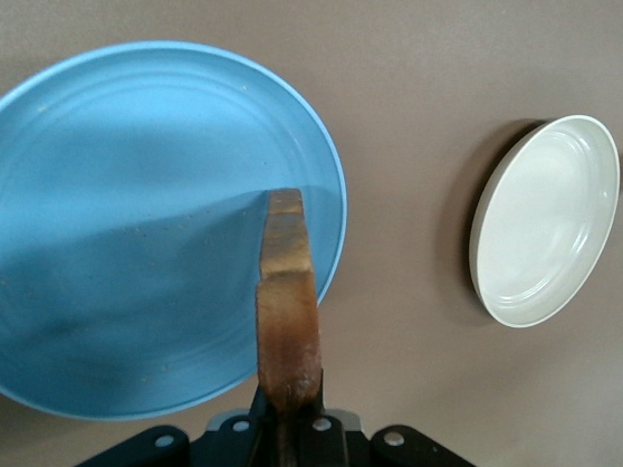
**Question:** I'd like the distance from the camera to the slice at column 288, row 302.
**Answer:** 13.3 centimetres

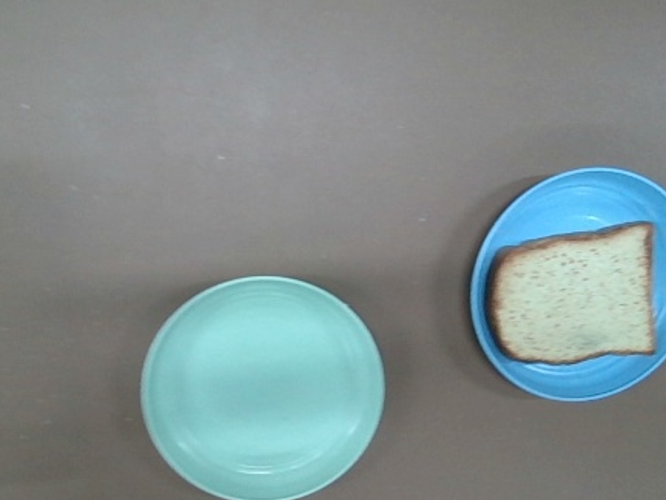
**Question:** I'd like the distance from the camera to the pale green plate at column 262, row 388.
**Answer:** 50.3 centimetres

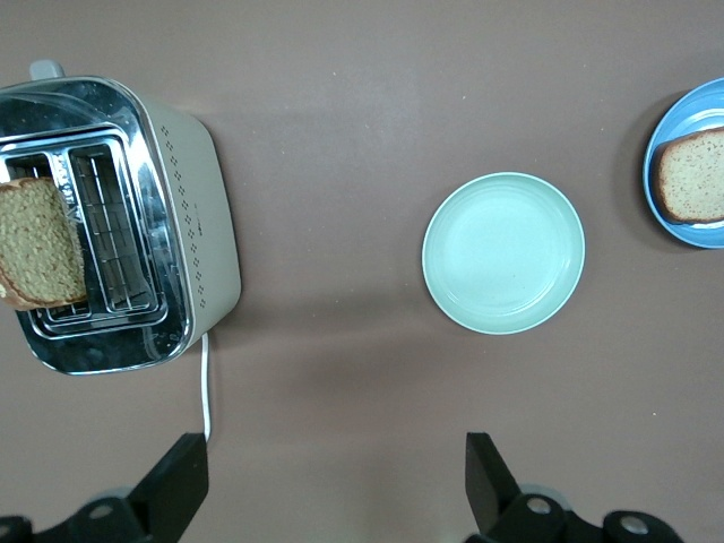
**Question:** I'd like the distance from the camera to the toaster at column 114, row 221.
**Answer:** 39.9 centimetres

